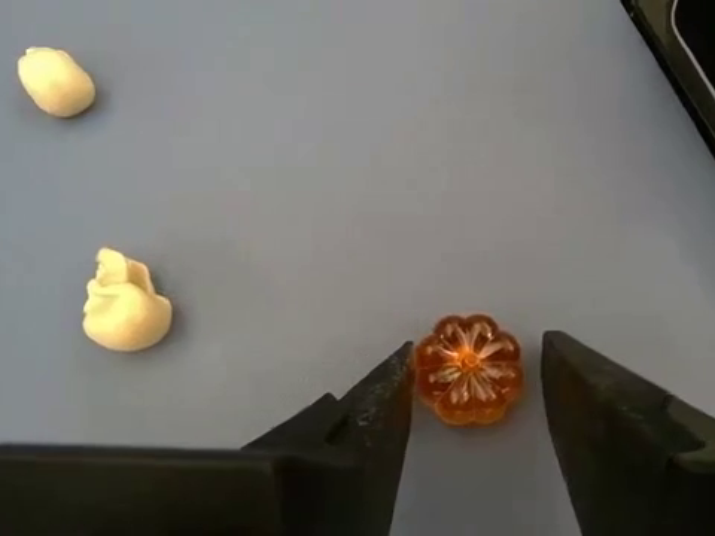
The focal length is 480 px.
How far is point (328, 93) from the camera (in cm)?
13.5
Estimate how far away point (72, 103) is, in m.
0.125
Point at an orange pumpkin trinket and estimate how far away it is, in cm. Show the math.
Position in the image: (465, 369)
Edge pixels: (469, 314), (469, 426)
Span in pixels = 426 − 314 = 112 px
Actual span ≈ 2.3 cm
Distance from the camera = focal length × actual span ÷ span in pixels = 480 × 2.3 ÷ 112 = 9.9 cm
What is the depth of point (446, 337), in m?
0.104
